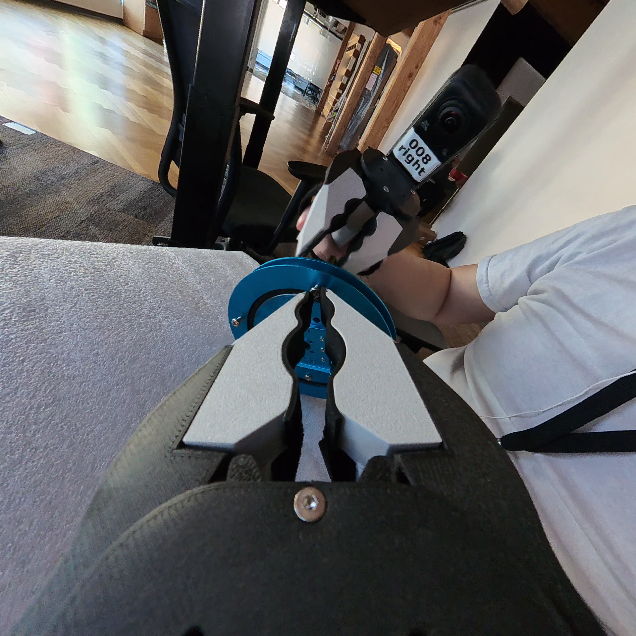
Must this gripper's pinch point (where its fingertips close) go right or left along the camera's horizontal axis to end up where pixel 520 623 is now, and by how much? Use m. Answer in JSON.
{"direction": "right", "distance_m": 0.029}

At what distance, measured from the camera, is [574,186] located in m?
2.129

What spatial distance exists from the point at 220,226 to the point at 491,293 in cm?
75.3

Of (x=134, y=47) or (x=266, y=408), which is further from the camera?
(x=134, y=47)

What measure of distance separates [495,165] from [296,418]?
3.976 m

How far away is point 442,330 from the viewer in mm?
2113

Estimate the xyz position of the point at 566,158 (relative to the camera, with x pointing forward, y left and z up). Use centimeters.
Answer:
(227.2, -211.7, 135.5)

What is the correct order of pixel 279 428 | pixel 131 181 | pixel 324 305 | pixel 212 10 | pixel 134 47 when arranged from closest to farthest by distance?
pixel 279 428
pixel 324 305
pixel 212 10
pixel 131 181
pixel 134 47

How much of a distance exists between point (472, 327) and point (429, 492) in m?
2.761

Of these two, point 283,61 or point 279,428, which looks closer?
point 279,428

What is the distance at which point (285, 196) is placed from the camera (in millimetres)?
1233

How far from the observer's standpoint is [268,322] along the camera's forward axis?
0.108 metres

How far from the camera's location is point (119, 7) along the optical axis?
14.987ft

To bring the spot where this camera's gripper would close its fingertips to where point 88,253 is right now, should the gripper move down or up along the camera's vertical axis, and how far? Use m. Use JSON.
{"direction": "up", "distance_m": 0.043}

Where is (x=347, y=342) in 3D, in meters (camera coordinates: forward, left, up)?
(0.096, -0.011, -0.009)

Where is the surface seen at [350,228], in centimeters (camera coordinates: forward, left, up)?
(24.2, -2.9, 8.1)

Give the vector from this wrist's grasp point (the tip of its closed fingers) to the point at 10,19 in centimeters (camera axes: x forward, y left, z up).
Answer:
(242.6, 296.9, 287.5)

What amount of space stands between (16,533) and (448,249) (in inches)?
137.39

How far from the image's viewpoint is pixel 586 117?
2232mm

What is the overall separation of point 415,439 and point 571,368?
0.291 m

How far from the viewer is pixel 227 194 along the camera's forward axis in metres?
0.768

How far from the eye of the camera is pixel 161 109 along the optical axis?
2708 mm

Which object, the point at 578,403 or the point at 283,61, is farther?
the point at 283,61

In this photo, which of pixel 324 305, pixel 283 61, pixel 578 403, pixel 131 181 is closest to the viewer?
pixel 324 305

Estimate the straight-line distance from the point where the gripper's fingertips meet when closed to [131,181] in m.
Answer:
2.004

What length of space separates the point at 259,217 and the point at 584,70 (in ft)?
11.554

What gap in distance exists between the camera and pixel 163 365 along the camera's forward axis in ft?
0.632
